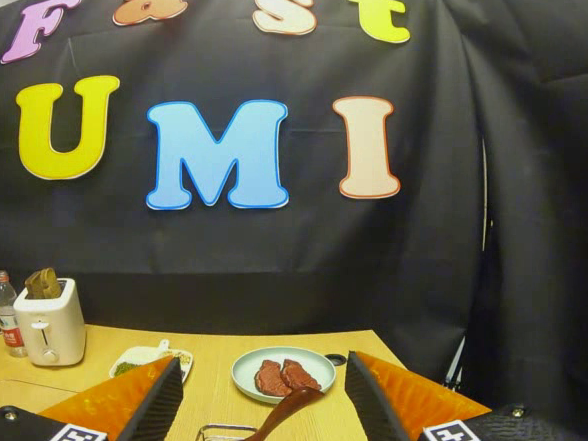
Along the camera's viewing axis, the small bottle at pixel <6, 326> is 43 cm out.
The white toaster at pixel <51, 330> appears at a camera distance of 45 cm.
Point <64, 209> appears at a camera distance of 67 cm.
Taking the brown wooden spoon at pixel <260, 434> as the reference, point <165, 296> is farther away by 46 cm.
